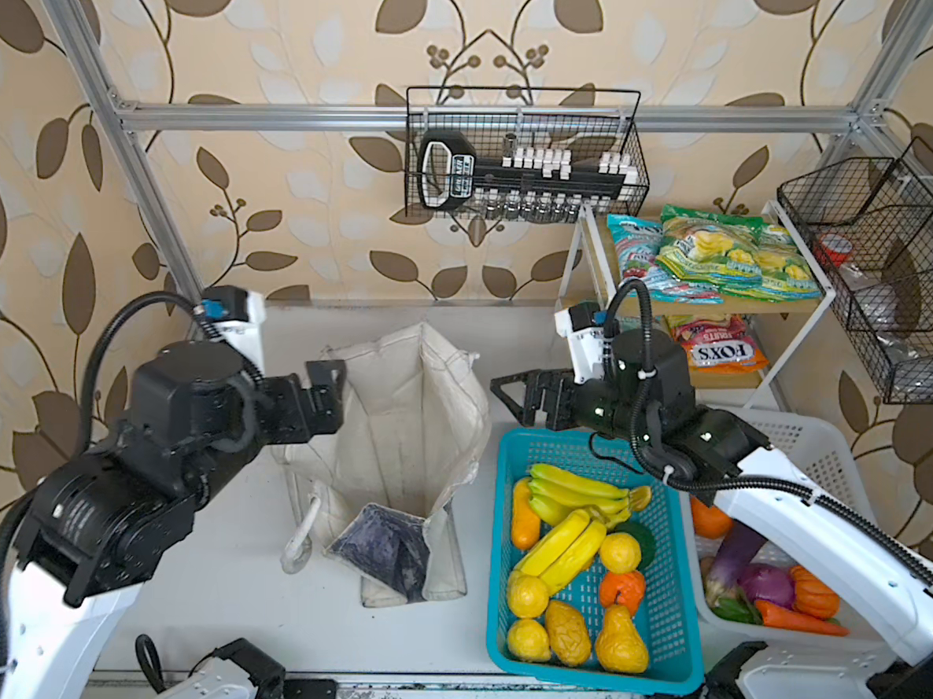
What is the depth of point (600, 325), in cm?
66.1
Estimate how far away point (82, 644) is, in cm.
36.1
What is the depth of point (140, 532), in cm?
36.0
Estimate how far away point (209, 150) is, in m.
1.003
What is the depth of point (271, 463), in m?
0.749
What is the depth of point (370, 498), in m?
0.904
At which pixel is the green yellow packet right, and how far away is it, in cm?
(786, 273), 76.2 cm
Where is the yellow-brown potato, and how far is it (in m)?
(567, 623), 0.779 m
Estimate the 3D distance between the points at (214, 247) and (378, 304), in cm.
34.9
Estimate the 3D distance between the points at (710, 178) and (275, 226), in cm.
80.6
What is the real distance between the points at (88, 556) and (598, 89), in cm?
91.5
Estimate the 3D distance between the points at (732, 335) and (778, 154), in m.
0.345
